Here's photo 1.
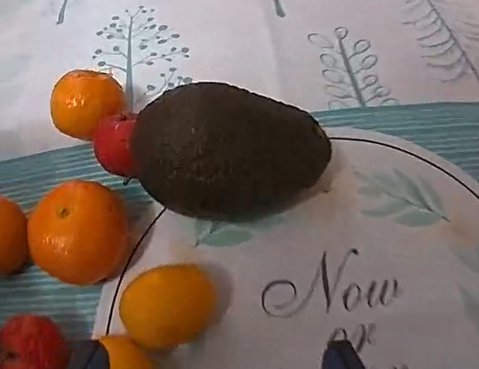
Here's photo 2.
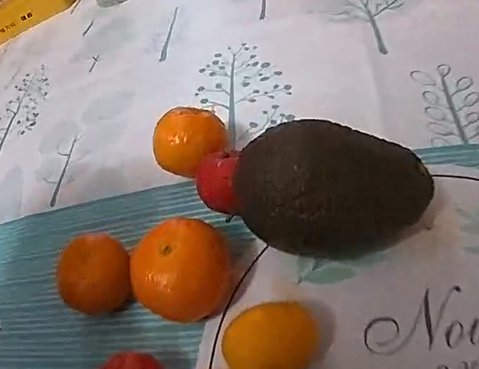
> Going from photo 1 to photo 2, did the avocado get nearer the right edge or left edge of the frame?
right edge
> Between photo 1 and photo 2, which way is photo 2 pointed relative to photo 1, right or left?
left
